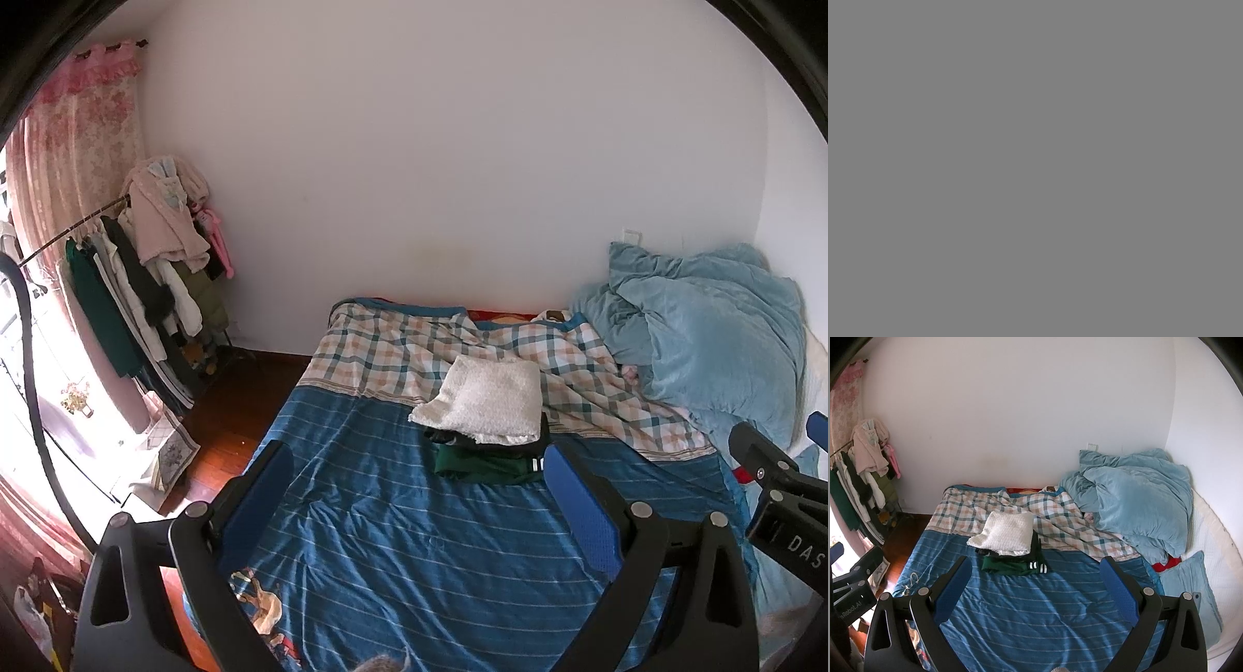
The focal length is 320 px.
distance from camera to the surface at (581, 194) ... 104.2 centimetres
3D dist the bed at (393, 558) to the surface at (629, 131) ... 164.1 centimetres
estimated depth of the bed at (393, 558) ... 66.3 centimetres
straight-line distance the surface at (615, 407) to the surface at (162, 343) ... 194.1 centimetres
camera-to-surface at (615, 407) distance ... 90.4 centimetres
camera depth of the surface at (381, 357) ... 126.5 centimetres
